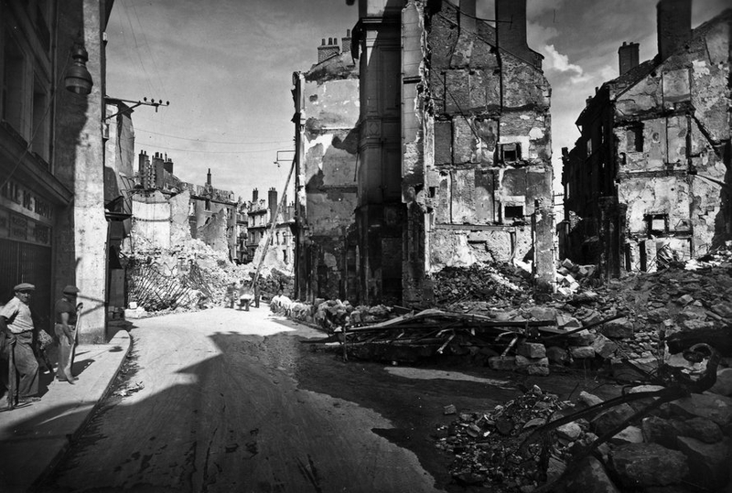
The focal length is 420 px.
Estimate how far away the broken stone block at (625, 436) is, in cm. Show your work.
Edge pixels: (610, 440), (643, 437)
True span ≈ 27.2 cm
Span in pixels = √((643 - 610)² + (440 - 437)²) = 33 px
Distance from the camera = focal length × true span / span in pixels = 420 × 27.2 / 33 = 346.2 cm
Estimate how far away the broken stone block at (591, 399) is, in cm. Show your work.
Edge pixels: (579, 392), (602, 402)
True span ≈ 25.2 cm
Span in pixels = √((602 - 579)² + (402 - 392)²) = 25 px
Distance from the camera = focal length × true span / span in pixels = 420 × 25.2 / 25 = 423.4 cm
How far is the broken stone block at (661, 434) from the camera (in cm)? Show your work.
Edge pixels: (641, 432), (677, 432)
True span ≈ 27.7 cm
Span in pixels = 677 - 641 = 36 px
Distance from the camera = focal length × true span / span in pixels = 420 × 27.7 / 36 = 323.2 cm
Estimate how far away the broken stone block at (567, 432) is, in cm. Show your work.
Edge pixels: (556, 431), (582, 431)
True span ≈ 25.4 cm
Span in pixels = 582 - 556 = 26 px
Distance from the camera = focal length × true span / span in pixels = 420 × 25.4 / 26 = 410.3 cm
